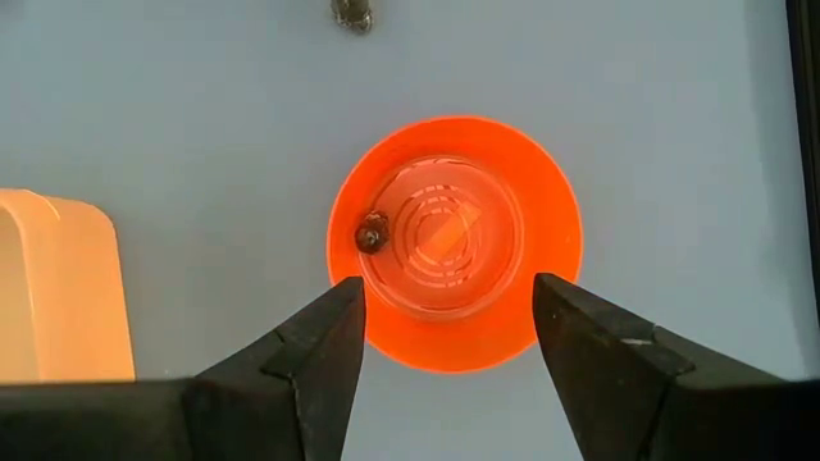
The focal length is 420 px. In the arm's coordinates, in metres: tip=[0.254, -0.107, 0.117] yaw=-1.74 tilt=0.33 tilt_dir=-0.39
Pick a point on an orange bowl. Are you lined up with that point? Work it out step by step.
Orange bowl: at (468, 187)
Where the gripper would land: (411, 255)
Offset right in the picture ≈ 0.031 m
Offset up in the picture ≈ 0.037 m
Picture right, in the arm's axes = (cos(yaw), sin(yaw)) = (cos(-1.74), sin(-1.74)) = (-0.168, -0.986)
Picture up, in the arm's axes = (-sin(yaw), cos(yaw)) = (0.986, -0.168)
Move = offset right × picture right + offset up × picture up = 0.031 × (-0.168, -0.986) + 0.037 × (0.986, -0.168) = (0.031, -0.037) m
New position = tip + move = (0.254, -0.107) + (0.031, -0.037) = (0.285, -0.144) m
Length of the move = √(0.031² + (-0.037)²) = 0.048 m
Lined up (within 0.02 m)? 0.048 ≥ 0.02, so no
